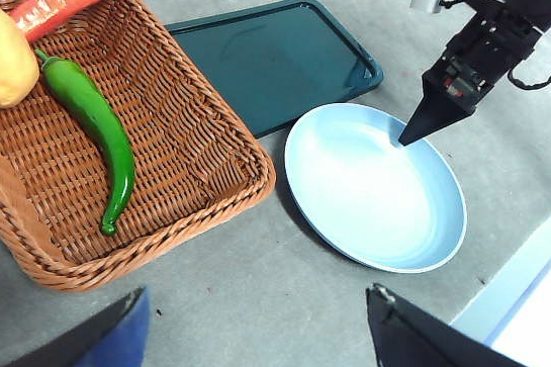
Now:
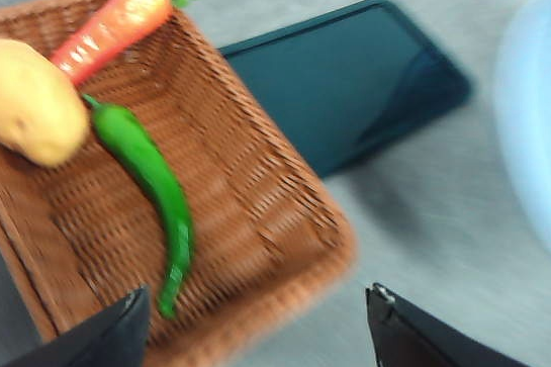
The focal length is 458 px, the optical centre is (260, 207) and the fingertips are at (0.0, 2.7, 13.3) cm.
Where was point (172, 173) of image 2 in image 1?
[116, 117]
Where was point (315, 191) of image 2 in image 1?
[242, 133]
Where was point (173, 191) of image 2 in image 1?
[116, 132]
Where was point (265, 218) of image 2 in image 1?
[197, 160]
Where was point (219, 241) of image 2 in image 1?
[157, 179]
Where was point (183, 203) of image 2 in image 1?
[125, 143]
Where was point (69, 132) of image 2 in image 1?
[22, 74]
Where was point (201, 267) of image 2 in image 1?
[141, 199]
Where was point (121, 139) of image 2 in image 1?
[70, 86]
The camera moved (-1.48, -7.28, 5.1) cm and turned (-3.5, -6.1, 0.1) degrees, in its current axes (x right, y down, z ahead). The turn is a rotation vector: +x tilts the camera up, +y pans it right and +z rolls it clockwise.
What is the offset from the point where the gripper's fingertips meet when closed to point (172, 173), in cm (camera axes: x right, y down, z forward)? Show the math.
Same point in image 1: (116, 117)
Lens distortion: small
Corrected for the turn = (116, 117) rotated by (3.5, 6.1, -0.1) degrees = (166, 91)
Shift in y = 91 - 173 = -82 px
Pixels from centre = 91 - 207 = -116 px
Depth = (focal length * move down - pixels from centre * move ahead) / shift = (458 * (-7.28) - (-116) * 5.1) / (-82) = (-3334.24 - (-591.6)) / (-82) = -2742.64 / (-82) = 33.4 cm
Right of the camera = (x - centre x) * depth / focal length = (172 - 260) * 33.4 / 458 = -6.4 cm
Down from the camera = (y - centre y) * depth / focal length = (173 - 207) * 33.4 / 458 = -2.5 cm
From the fingertips = (right, down, depth) - fingertips = (-6.4, -2.5, 33.4) - (0.0, 2.7, 13.3) = (-6.4, -5.2, 20.1) cm
Between the fingers? no
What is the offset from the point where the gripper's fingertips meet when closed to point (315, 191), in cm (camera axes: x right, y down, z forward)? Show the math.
Same point in image 1: (242, 133)
Lens distortion: small
Corrected for the turn = (242, 133) rotated by (3.5, 6.1, -0.1) degrees = (291, 104)
Shift in y = 104 - 191 = -87 px
Pixels from centre = 104 - 207 = -103 px
Depth = (focal length * move down - pixels from centre * move ahead) / shift = (458 * (-7.28) - (-103) * 5.1) / (-87) = (-3334.24 - (-525.3)) / (-87) = -2808.94 / (-87) = 32.3 cm
Right of the camera = (x - centre x) * depth / focal length = (315 - 260) * 32.3 / 458 = 3.9 cm
Down from the camera = (y - centre y) * depth / focal length = (191 - 207) * 32.3 / 458 = -1.1 cm
From the fingertips = (right, down, depth) - fingertips = (3.9, -1.1, 32.3) - (0.0, 2.7, 13.3) = (3.9, -3.8, 19.0) cm
Between the fingers? no
